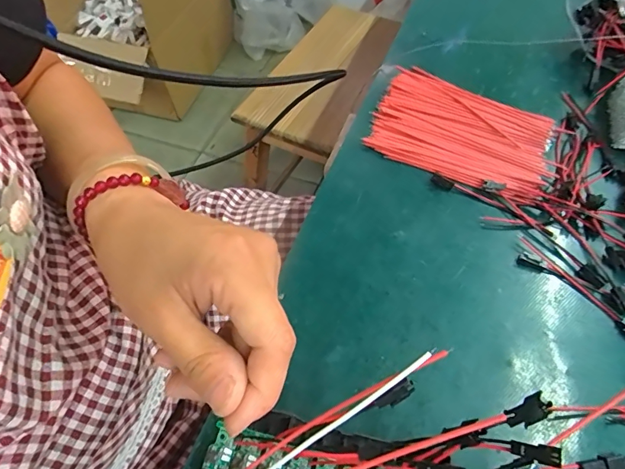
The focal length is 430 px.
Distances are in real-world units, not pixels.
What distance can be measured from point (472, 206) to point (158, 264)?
0.255m

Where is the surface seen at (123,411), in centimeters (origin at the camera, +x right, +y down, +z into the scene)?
(-13.9, 13.0, 31.4)

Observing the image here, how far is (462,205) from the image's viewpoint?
34.2 cm

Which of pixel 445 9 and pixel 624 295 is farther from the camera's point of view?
pixel 445 9

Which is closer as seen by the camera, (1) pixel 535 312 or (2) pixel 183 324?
(2) pixel 183 324

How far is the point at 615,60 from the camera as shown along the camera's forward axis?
0.392 metres

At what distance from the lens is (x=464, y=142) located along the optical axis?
1.198 feet

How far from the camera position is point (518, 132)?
36.5cm

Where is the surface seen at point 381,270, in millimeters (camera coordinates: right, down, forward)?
(50, 26, 313)

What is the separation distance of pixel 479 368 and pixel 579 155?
0.208 metres

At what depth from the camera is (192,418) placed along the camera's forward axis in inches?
14.82

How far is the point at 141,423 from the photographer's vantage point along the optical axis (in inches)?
13.21

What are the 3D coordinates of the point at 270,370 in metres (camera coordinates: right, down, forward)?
(-0.016, 0.053, 0.166)

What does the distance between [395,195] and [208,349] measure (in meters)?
0.218

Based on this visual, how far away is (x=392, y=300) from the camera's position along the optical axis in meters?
0.300

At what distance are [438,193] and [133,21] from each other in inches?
48.38

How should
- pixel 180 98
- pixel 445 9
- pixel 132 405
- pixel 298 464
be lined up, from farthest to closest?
1. pixel 180 98
2. pixel 445 9
3. pixel 132 405
4. pixel 298 464

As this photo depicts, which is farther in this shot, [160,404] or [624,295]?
[160,404]

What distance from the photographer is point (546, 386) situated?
0.891ft

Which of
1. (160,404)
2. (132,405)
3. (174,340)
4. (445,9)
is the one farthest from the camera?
(445,9)

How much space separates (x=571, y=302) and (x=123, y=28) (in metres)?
1.342

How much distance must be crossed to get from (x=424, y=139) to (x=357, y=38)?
1.995 feet

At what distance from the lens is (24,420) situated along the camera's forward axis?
20.7 centimetres
